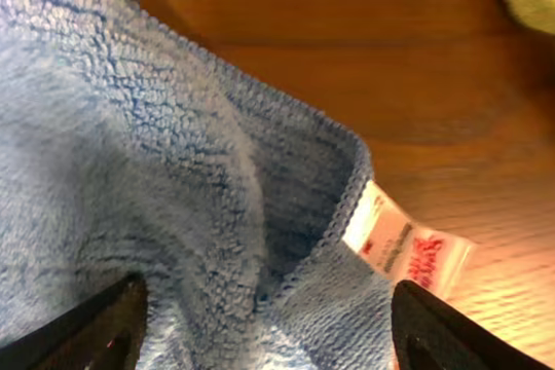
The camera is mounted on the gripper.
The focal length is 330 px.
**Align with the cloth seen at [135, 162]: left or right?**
Left.

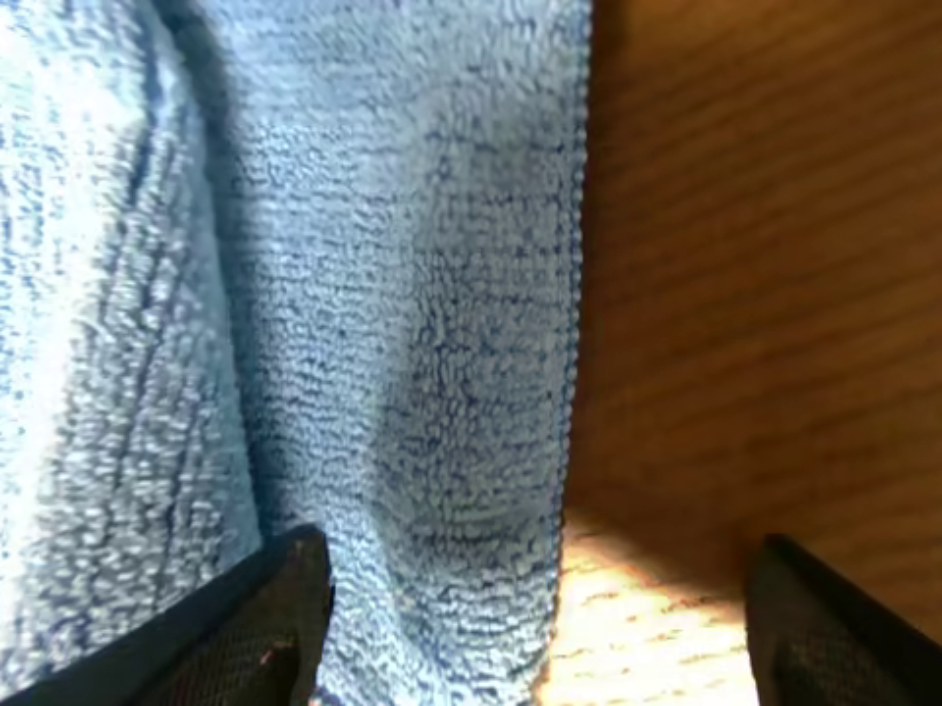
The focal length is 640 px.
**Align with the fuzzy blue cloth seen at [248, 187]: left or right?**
Left.

